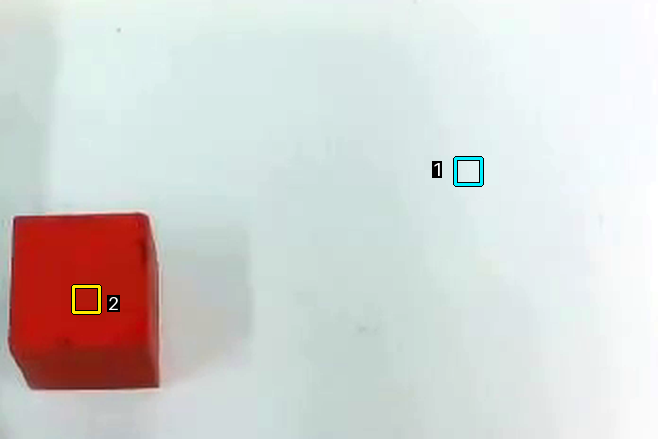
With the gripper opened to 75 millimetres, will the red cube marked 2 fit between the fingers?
yes
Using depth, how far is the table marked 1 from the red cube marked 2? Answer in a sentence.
The vector from the table marked 1 to the red cube marked 2 has a length of 168 millimetres.
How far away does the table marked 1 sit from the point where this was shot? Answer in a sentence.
In this image, the depth of the table marked 1 is roughly 457 millimetres.
